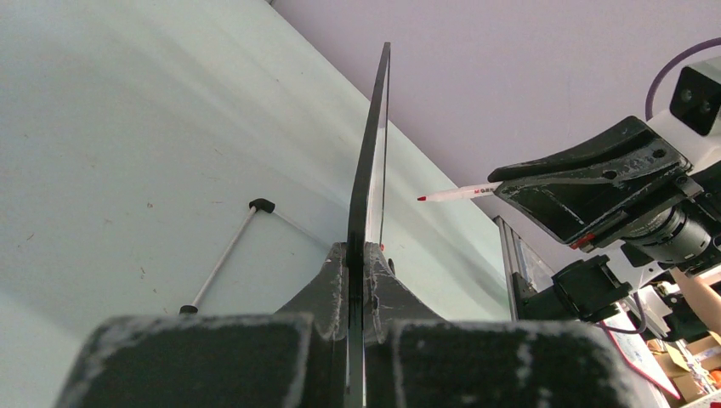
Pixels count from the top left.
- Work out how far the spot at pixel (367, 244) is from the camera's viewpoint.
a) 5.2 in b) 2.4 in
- a)
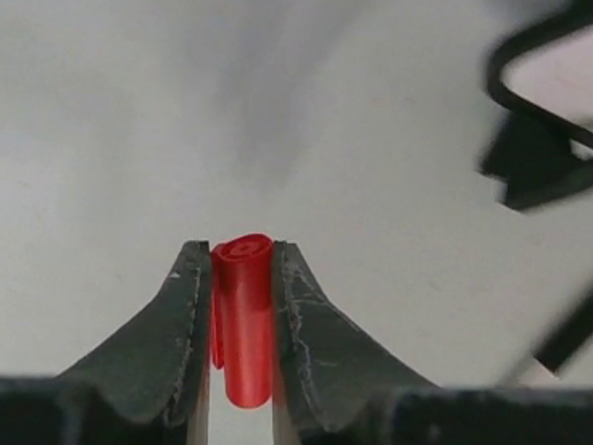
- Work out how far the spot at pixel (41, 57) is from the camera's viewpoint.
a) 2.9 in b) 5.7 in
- b)
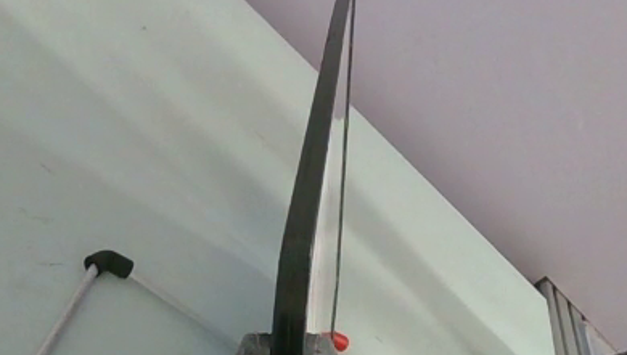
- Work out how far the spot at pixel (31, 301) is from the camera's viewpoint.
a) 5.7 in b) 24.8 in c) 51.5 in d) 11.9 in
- d)
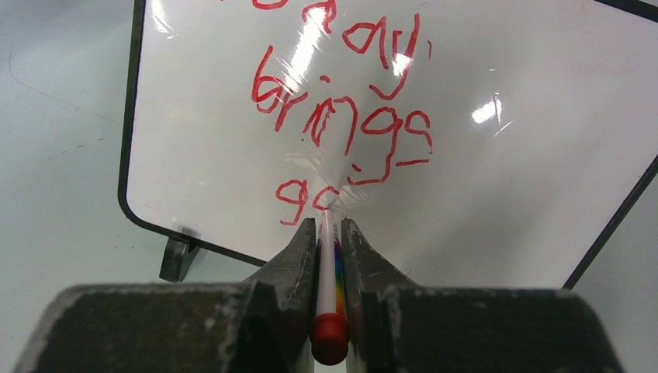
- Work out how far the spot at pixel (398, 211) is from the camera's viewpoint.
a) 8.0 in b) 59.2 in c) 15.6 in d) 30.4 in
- a)
